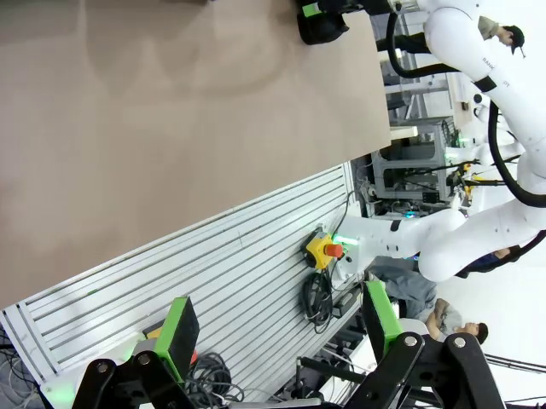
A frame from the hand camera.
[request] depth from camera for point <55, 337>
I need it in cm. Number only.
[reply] 40.2
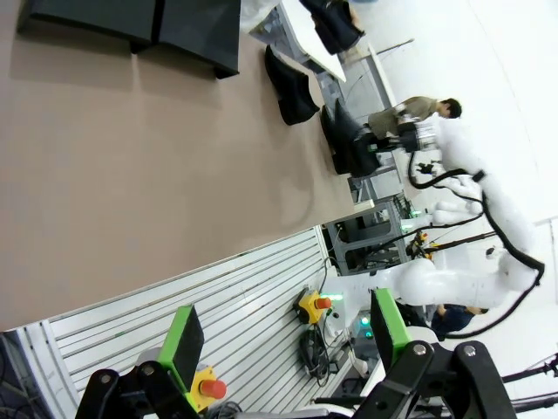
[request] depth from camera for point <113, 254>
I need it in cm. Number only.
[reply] 37.5
